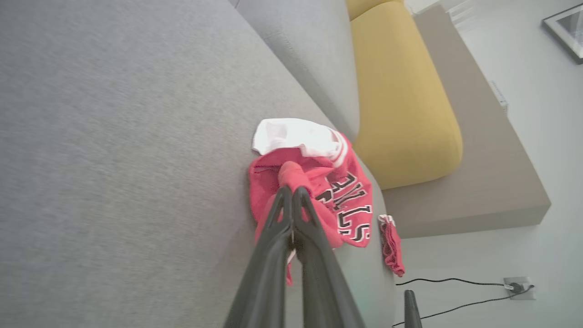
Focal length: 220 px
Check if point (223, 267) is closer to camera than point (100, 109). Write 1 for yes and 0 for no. 0
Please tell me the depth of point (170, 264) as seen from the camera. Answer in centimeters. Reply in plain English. 18.8 cm, roughly.
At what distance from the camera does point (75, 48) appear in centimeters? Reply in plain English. It's 16.3 cm away.
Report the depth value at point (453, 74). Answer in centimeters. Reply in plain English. Estimated at 121.6 cm.
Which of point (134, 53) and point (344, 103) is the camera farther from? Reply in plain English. point (344, 103)
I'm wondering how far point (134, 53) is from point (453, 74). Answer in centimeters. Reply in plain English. Estimated: 153.3 cm.
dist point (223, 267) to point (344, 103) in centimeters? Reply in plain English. Best guess: 73.3 cm.
